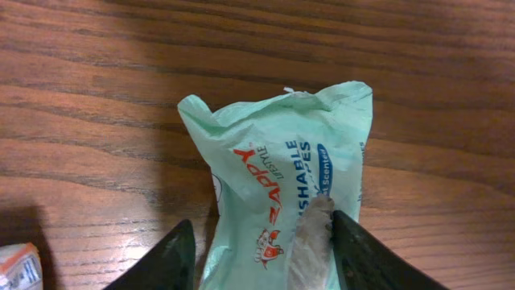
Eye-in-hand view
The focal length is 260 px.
The mint wipes pack at 282,194 closer than 40 millimeters to the fingertips? Format: JSON
Answer:
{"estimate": true}
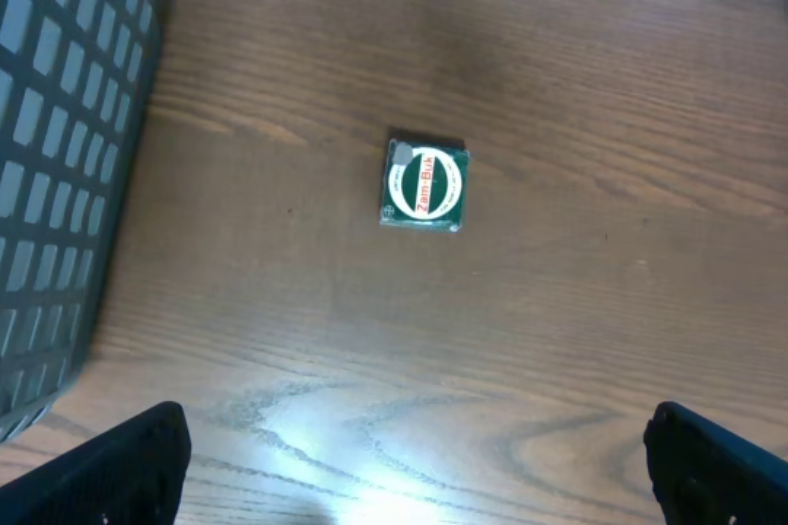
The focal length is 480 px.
The small green Zam-Buk box at 423,185 closer than 100 millimeters to the fingertips? Format: JSON
Answer:
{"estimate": false}
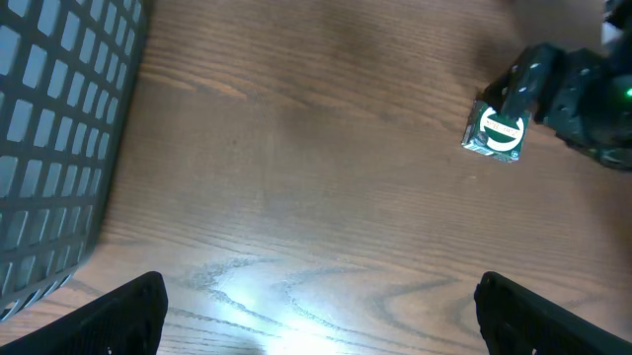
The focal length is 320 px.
The packet at 496,133 closer than 200 millimeters to the fingertips? Format: JSON
Answer:
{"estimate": false}
